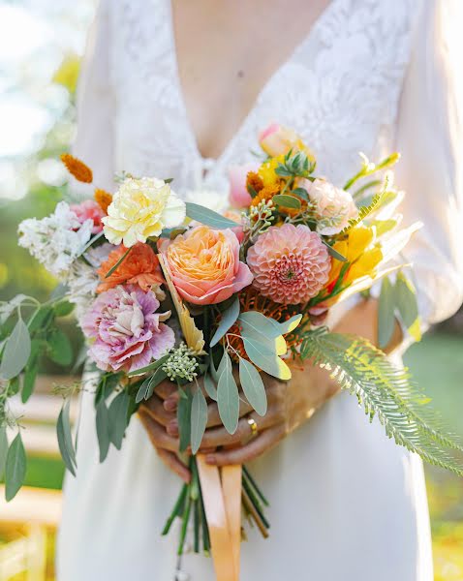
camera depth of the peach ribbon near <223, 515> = 84.3 cm
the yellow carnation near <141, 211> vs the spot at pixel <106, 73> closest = the yellow carnation near <141, 211>
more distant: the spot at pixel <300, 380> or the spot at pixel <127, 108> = the spot at pixel <127, 108>
